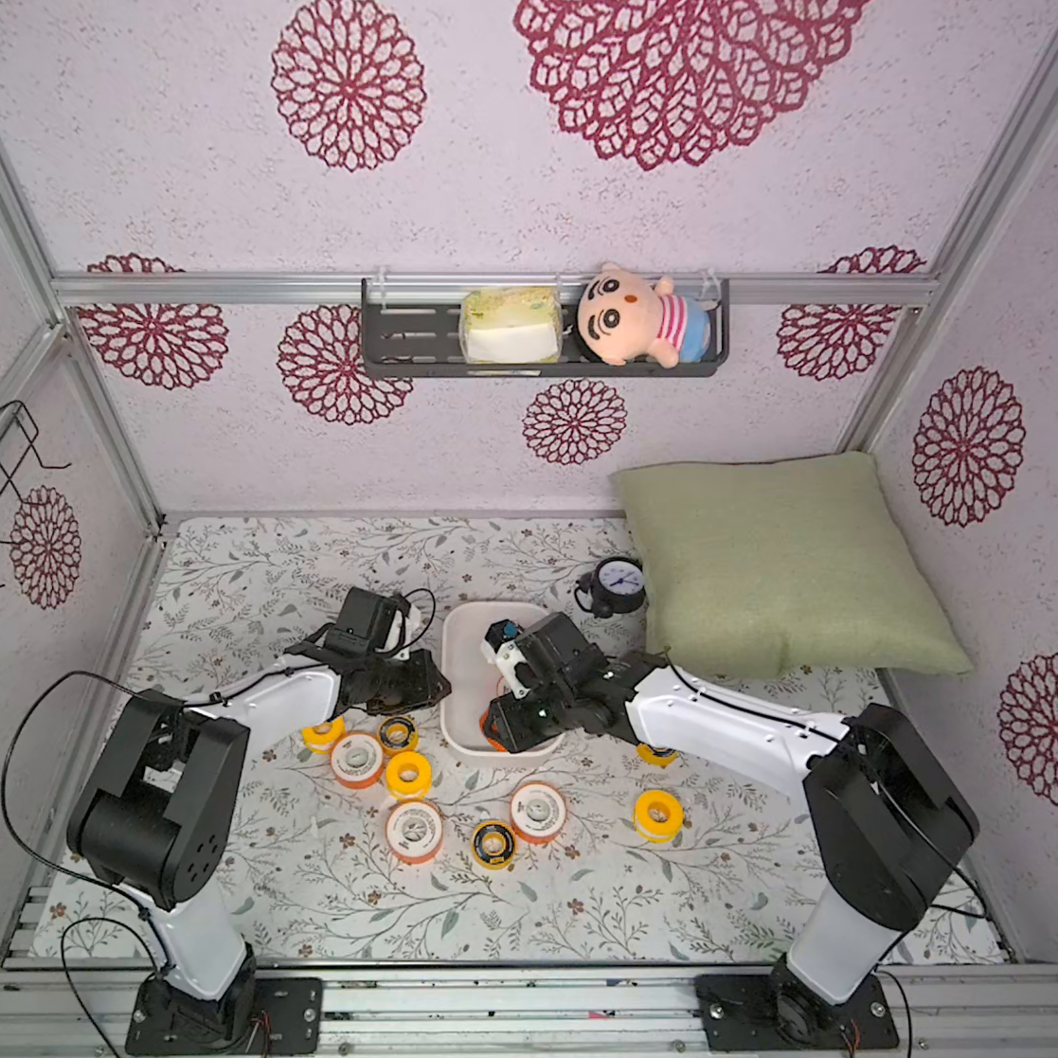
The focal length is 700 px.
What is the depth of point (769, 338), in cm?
104.4
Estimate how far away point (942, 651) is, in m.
0.921
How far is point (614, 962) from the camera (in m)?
0.796
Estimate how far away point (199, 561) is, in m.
1.178
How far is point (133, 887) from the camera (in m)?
0.515
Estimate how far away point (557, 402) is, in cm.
112.8
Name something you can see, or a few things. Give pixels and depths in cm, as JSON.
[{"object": "black yellow small tape roll", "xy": [400, 735], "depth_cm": 96.6}, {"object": "yellow-green sponge pack", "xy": [498, 322], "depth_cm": 92.5}, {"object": "green square pillow", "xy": [752, 565], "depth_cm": 98.4}, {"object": "aluminium base rail", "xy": [954, 1006], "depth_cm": 77.4}, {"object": "yellow tape roll", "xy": [657, 816], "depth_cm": 89.8}, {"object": "yellow tape roll", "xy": [420, 788], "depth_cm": 91.1}]
